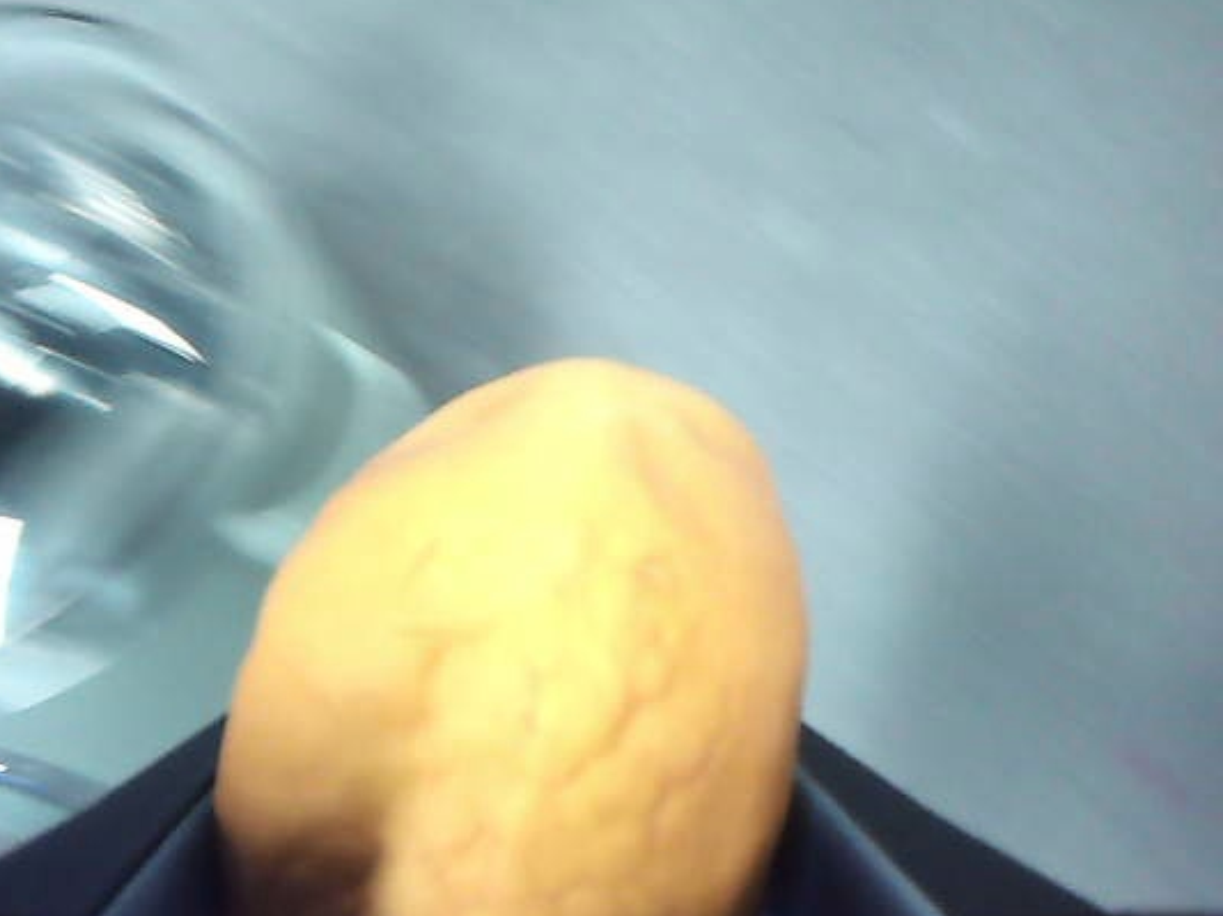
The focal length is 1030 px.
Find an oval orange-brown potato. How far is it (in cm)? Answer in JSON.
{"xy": [505, 765], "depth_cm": 9.1}
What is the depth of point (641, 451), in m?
0.104
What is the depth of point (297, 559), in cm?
11.1
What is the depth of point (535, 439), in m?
0.104
